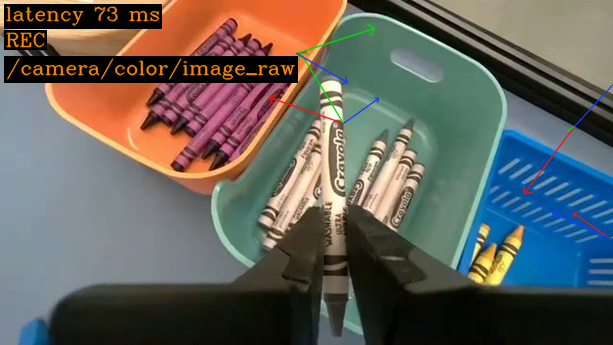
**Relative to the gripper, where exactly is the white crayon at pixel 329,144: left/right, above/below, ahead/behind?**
left 0.002 meters, up 0.026 meters, forward 0.011 meters

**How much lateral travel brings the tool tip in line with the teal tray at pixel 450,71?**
right 0.075 meters

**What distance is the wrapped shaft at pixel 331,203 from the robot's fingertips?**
approximately 0.010 meters

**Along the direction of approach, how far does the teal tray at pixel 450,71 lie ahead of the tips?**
approximately 0.094 meters

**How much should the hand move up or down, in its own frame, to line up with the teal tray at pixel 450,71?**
up 0.047 meters

